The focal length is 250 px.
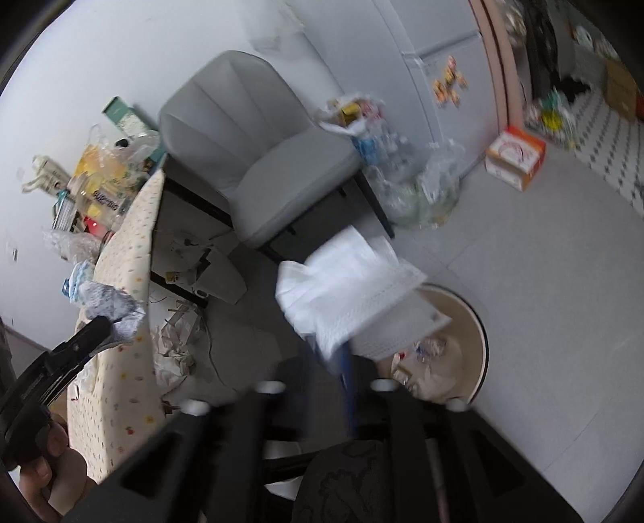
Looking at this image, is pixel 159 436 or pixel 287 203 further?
pixel 287 203

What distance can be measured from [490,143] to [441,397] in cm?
103.9

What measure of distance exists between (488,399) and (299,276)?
735 millimetres

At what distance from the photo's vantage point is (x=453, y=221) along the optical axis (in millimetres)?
836

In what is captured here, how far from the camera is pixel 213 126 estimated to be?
2.390 feet

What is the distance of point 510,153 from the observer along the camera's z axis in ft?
2.23

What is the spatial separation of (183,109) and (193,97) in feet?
0.21

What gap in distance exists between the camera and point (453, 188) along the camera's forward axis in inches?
29.12

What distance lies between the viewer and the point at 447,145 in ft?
2.00

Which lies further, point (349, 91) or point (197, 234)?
point (197, 234)

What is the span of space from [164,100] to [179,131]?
0.20m

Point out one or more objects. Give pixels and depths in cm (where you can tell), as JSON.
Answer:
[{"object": "bin", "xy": [481, 342], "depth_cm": 29.9}, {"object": "white mask", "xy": [350, 298]}]

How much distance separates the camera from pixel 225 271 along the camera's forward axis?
1.16 metres

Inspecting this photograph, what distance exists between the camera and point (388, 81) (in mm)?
643

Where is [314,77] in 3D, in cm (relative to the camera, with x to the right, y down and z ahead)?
(-3.5, -89.3, 84.3)

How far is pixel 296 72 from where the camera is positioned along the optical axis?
802 millimetres

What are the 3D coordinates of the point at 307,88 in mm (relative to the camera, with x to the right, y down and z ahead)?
(-66, -844, 878)

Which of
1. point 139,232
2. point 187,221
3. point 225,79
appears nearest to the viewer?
point 139,232
